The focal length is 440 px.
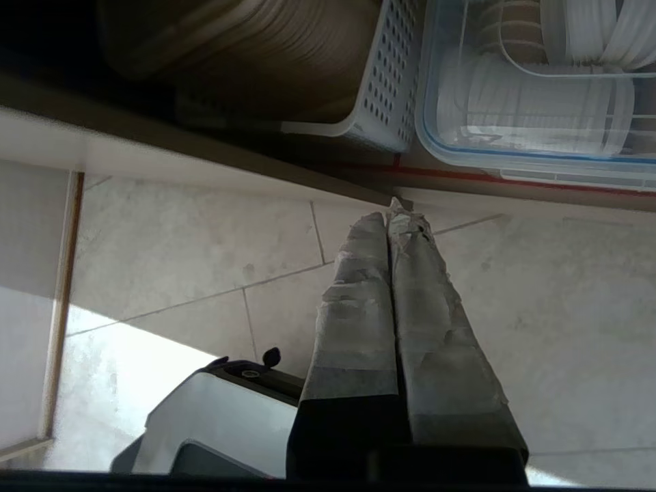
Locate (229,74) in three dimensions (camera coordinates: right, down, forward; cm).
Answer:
(-9.5, -16.8, 43.6)

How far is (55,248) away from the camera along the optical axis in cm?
108.5

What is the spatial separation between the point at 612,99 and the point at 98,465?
1.234 meters

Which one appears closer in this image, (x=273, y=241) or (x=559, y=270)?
(x=559, y=270)

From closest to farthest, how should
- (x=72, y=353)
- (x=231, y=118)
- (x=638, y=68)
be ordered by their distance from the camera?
(x=638, y=68), (x=231, y=118), (x=72, y=353)

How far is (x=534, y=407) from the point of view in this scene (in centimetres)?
58.5

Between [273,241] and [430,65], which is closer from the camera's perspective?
[430,65]

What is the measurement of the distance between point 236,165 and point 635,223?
1.348 ft

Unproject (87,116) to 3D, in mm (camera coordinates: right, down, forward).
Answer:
(-111, -60, 209)

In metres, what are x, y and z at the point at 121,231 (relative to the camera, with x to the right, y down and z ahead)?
(-0.472, -0.032, 1.036)

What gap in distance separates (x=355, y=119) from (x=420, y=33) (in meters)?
0.171

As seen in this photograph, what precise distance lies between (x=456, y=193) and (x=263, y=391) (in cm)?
34.0

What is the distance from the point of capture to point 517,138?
33.6 centimetres

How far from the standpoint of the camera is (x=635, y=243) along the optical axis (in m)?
0.533

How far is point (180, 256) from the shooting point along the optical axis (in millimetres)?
945

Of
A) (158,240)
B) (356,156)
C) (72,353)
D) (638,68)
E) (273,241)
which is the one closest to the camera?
(638,68)

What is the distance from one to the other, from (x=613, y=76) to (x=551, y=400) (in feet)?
1.418

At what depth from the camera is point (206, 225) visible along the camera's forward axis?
90.7 centimetres

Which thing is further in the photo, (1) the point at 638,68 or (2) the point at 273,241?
(2) the point at 273,241

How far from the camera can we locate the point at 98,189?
1.082 meters

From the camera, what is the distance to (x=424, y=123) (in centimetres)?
37.5

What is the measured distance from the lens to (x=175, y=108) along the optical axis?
1.774ft

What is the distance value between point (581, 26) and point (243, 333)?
72.7 cm
